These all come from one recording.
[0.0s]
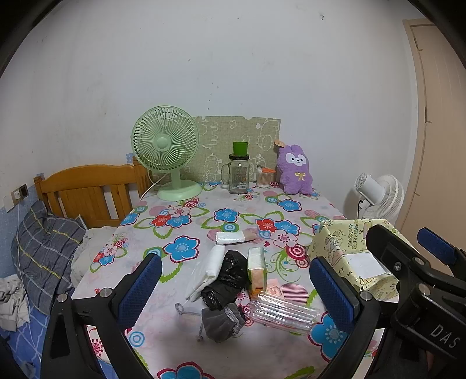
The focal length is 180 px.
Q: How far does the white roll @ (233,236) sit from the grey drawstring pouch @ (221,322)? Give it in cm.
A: ~22 cm
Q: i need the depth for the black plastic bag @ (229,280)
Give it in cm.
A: ~25 cm
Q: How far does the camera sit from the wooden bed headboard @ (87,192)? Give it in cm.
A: ~71 cm
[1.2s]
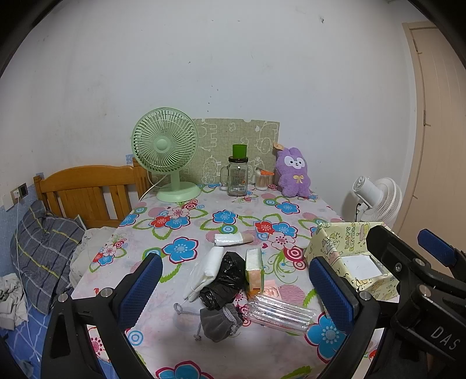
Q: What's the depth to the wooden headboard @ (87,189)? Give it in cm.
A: ~70 cm
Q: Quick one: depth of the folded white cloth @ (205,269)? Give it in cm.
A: ~24 cm
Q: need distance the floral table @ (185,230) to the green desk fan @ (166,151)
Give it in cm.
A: ~24 cm
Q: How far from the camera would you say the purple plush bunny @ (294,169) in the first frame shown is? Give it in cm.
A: ~66 cm
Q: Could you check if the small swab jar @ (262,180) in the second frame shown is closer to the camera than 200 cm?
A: yes
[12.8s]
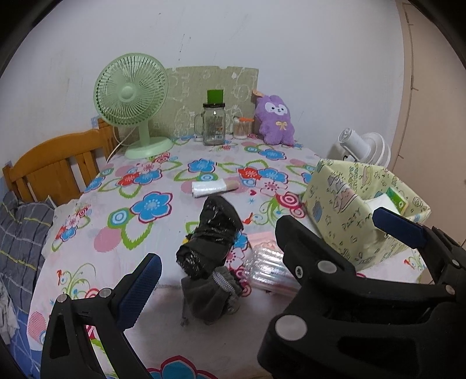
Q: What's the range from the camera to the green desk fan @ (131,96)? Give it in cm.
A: ~34 cm
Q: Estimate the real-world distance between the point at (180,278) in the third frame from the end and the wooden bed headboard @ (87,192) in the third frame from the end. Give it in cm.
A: ~81 cm
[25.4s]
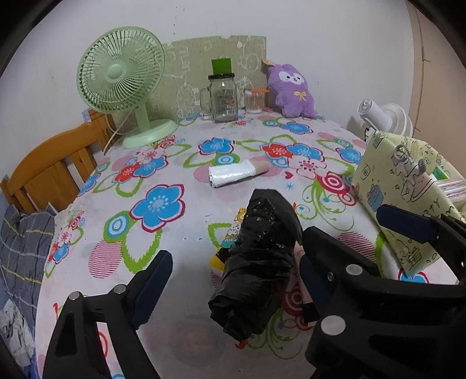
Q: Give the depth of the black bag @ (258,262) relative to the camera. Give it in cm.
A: ~11 cm
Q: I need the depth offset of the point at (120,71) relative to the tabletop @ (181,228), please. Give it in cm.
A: ~3 cm
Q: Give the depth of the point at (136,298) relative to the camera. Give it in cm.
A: ~6 cm
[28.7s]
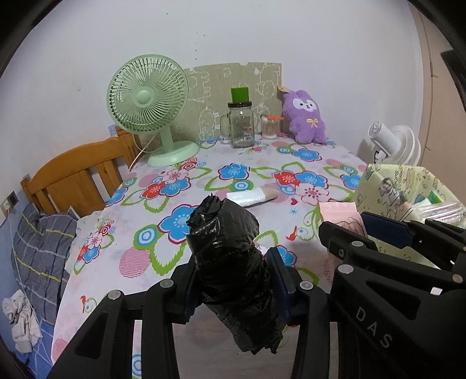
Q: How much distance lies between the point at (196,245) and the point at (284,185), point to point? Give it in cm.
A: ~30 cm
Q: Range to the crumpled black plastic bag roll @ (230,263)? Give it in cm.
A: ~8 cm
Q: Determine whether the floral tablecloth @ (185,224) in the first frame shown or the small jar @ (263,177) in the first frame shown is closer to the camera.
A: the floral tablecloth
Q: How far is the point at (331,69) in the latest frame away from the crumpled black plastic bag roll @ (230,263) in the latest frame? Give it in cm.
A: ~82 cm
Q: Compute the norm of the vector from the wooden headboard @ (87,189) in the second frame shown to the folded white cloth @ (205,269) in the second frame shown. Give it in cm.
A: ~88 cm
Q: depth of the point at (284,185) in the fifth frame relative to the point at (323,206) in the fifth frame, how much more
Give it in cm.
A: ~21 cm
